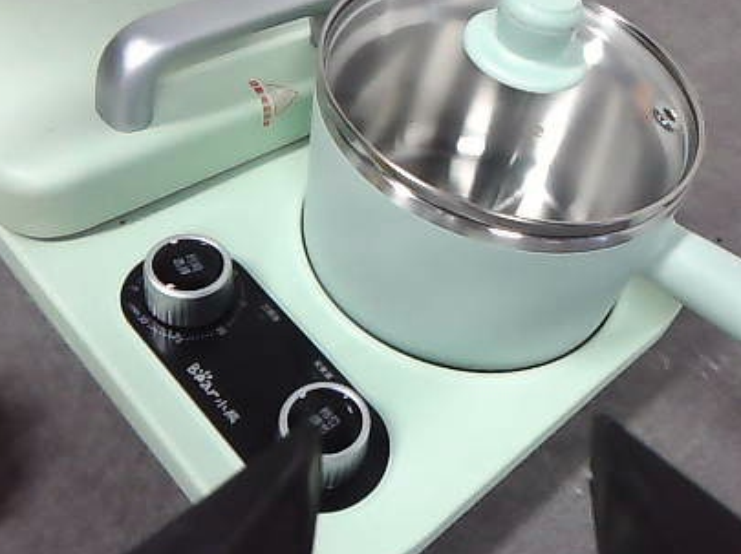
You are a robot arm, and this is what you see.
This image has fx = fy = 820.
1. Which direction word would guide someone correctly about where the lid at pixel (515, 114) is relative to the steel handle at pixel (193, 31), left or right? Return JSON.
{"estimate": "right"}
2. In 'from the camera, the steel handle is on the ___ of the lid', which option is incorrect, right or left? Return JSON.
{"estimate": "right"}
